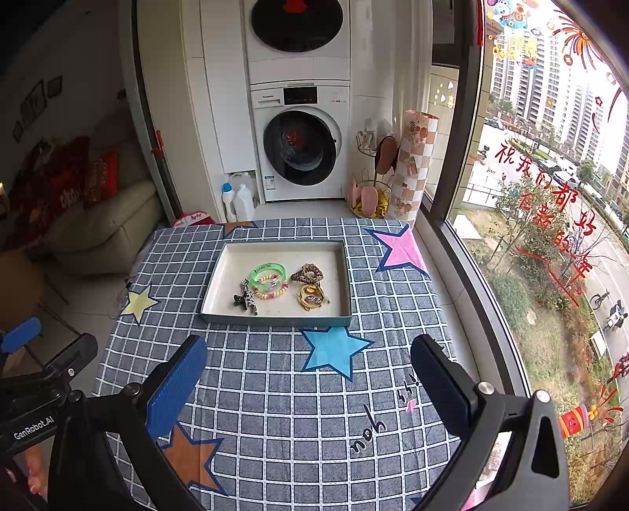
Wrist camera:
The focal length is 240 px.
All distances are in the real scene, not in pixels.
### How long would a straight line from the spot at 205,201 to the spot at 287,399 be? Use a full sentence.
The actual distance between the spot at 205,201 and the spot at 287,399 is close to 1298 mm.

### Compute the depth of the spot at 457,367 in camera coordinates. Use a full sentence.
Measured from the camera, the spot at 457,367 is 73 mm away.

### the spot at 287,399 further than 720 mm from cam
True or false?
False

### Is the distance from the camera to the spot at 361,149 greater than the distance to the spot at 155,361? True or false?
True

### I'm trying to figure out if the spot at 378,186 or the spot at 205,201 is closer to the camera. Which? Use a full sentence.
Comparing the spot at 378,186 with the spot at 205,201, the nearer to the camera is the spot at 205,201.

